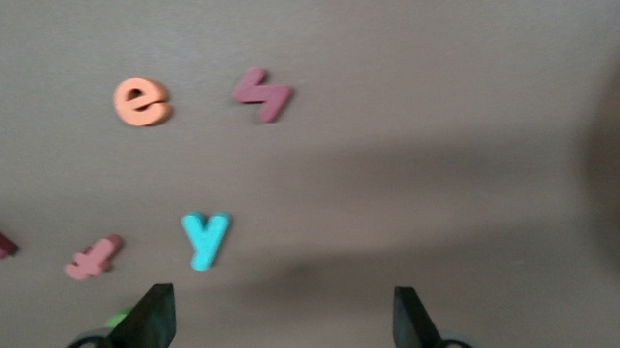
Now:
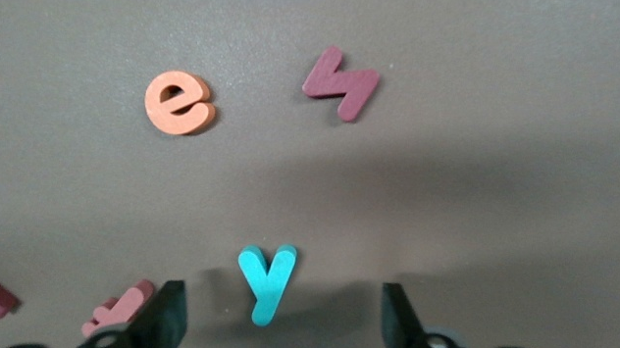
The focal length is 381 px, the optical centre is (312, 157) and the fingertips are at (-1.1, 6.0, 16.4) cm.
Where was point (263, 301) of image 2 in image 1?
[200, 252]
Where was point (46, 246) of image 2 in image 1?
[38, 206]
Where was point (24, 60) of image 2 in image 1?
[20, 61]
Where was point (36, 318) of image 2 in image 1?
[29, 260]
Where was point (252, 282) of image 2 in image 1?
[192, 238]
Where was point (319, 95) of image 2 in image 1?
[245, 101]
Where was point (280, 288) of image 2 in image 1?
[215, 243]
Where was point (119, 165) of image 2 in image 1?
[94, 146]
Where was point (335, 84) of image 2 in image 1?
[257, 94]
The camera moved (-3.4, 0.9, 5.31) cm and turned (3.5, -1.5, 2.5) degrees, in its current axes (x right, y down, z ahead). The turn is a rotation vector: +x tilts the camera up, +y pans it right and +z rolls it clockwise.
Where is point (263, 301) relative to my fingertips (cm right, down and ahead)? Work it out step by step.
Match in image 1: (200, 252)
Lens distortion: small
Without the rotation = (200, 252) rotated by (-3.5, 1.5, -2.5) degrees = (214, 281)
Parallax in x = 214 − 263 = -49 px
Pixels from centre = 214 − 312 = -98 px
Depth = (focal length × move right − pixels from centre × move ahead) / parallax = (381 × (-3.4) − (-98) × 5.31) / (-49) = (-1295.4 − (-520.38)) / (-49) = -775.02 / (-49) = 15.8 cm
Right of the camera = (x − centre x) × depth / focal length = (263 − 312) × 15.8 / 381 = -2.0 cm
Down from the camera = (y − centre y) × depth / focal length = (301 − 157) × 15.8 / 381 = 6.0 cm
Offset = (right, down, depth) − fingertips = (-2.0, 6.0, 15.8) − (-1.1, 6.0, 16.4) = (-0.9, 0.0, -0.6) cm
Between the fingers? yes
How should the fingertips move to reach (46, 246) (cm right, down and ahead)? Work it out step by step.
Match in image 1: (38, 206)
Lens distortion: small
Without the rotation = (38, 206) rotated by (-3.5, 1.5, -2.5) degrees = (53, 240)
Parallax in x = 53 − 46 = 7 px, too small to triangulate
Depth ≈ 17.1 cm
Right of the camera ≈ -12.1 cm
Down from the camera ≈ 4.1 cm
Offset = (right, down, depth) − fingertips = (-12.1, 4.1, 17.1) − (-1.1, 6.0, 16.4) = (-11.0, -1.9, 0.7) cm
Between the fingers? no
